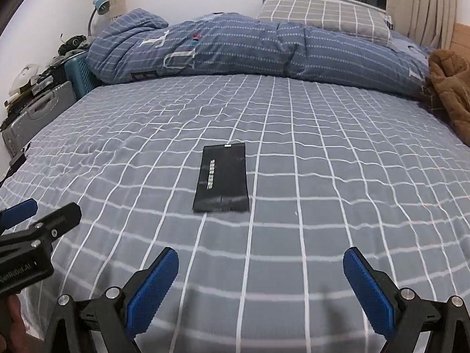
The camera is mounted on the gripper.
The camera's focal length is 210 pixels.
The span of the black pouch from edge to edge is 0.058 meters.
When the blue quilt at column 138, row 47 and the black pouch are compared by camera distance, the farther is the blue quilt.
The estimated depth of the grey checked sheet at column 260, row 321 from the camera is 0.130 meters.
